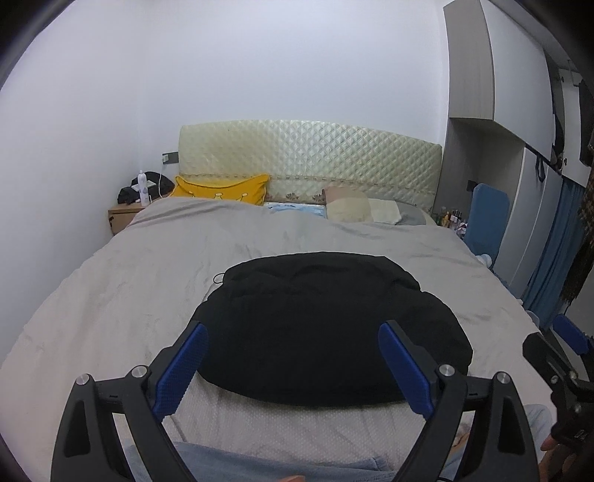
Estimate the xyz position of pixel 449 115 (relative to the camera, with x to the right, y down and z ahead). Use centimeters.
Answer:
(103.9, -96.8, 104.3)

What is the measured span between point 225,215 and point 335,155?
2.464ft

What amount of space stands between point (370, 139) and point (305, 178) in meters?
0.478

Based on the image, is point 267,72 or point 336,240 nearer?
point 336,240

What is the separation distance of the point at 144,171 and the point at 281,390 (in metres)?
1.846

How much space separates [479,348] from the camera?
1.408ft

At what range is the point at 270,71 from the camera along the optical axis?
1.072 meters

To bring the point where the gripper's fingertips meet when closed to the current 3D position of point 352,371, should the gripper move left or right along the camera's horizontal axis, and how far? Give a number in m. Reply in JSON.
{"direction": "right", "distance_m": 0.085}

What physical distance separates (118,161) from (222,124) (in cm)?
82.5

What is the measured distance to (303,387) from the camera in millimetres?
300

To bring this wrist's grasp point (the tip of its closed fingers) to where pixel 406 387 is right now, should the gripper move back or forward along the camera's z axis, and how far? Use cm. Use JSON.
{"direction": "back", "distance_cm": 5.2}

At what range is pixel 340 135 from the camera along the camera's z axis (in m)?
1.210

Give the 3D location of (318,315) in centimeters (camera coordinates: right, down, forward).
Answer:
(3.7, 8.9, 35.3)

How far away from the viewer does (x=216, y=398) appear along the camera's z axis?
0.340 meters

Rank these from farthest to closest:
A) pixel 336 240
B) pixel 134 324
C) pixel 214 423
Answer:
pixel 336 240 → pixel 134 324 → pixel 214 423

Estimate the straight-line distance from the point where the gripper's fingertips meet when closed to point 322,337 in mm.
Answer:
218

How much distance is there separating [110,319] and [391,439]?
27.87 inches

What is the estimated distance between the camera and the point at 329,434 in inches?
11.59

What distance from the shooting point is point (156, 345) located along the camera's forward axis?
426 millimetres

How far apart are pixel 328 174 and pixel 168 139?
1174 mm

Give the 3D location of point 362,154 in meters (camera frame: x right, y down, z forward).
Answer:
(0.412, -0.639, 1.242)

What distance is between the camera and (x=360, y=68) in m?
1.028

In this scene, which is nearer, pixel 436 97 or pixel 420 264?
pixel 420 264

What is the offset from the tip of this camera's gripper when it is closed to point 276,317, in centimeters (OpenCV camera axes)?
(-2.9, 5.8, 22.3)

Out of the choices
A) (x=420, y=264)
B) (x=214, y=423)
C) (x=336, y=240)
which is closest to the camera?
(x=214, y=423)

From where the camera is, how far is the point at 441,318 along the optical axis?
372 millimetres

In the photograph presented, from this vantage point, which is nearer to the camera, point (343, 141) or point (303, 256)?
point (303, 256)
